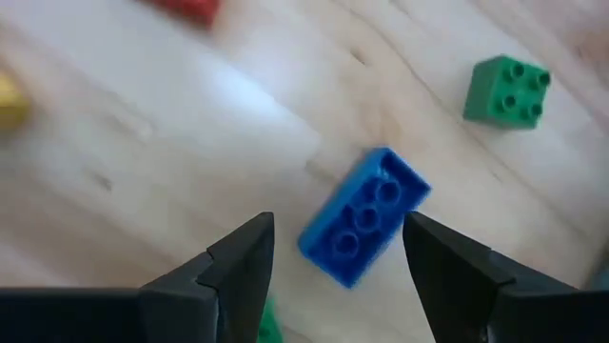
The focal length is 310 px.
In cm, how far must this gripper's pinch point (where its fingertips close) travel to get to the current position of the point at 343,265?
5.6

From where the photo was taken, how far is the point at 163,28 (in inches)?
5.58

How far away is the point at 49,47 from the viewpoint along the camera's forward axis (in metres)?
0.134

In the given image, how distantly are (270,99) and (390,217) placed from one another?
8.5 cm

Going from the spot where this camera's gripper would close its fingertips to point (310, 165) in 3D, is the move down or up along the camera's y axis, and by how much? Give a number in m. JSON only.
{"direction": "up", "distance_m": 0.022}

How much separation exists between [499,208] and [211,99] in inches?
6.82

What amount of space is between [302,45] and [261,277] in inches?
4.51

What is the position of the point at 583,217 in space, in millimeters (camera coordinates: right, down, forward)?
(175, 28, 194)

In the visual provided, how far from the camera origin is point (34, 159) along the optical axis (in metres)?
0.138

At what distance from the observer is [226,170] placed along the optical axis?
15.3cm

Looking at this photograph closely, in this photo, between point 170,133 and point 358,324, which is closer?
point 170,133

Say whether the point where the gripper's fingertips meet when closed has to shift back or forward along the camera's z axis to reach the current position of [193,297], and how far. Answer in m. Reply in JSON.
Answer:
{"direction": "back", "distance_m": 0.058}

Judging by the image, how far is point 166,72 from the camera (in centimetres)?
14.4

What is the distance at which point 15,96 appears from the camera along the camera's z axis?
126 millimetres

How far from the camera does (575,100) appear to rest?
0.184 m

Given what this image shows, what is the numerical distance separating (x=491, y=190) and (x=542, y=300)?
15.0 centimetres

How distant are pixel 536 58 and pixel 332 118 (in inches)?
4.98

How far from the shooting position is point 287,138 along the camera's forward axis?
0.157m

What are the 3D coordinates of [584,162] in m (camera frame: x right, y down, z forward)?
(0.171, -0.007, 0.190)

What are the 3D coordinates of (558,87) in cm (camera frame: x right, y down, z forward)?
(14.8, -5.1, 18.2)

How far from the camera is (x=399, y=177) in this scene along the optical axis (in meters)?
0.159

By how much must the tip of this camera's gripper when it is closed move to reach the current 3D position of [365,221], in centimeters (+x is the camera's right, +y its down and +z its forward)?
(1.8, 0.6, 4.6)

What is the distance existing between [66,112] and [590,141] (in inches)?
11.36

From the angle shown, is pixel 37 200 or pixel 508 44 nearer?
pixel 37 200
